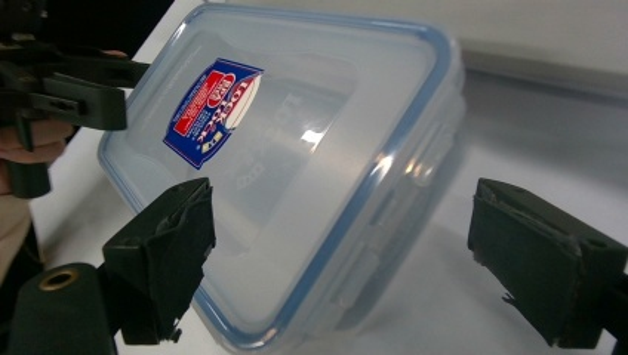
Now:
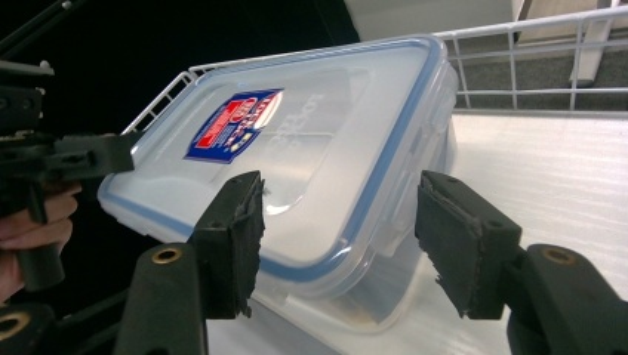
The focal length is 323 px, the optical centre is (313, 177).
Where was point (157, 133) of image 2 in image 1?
moved
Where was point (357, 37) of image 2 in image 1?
out of view
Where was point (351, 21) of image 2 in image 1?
out of view
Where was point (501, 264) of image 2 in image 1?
on the gripper
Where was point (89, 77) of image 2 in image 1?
out of view
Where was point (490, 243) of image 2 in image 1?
on the gripper
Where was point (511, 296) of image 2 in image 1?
on the gripper
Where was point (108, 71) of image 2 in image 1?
out of view
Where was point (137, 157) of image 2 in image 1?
moved
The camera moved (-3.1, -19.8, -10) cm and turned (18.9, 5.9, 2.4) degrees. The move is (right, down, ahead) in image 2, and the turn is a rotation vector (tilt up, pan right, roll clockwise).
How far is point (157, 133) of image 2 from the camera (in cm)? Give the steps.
Match in image 1: it moved, so can't triangulate
Depth by eye ≈ 23.2 cm
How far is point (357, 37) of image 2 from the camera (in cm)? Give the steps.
Match in image 1: out of view, so can't triangulate
Depth by eye ≈ 177.1 cm
